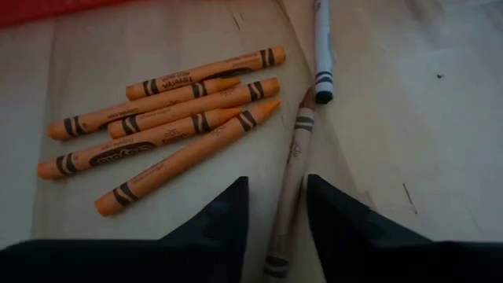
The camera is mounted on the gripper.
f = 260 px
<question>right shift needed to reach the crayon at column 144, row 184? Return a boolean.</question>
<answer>False</answer>
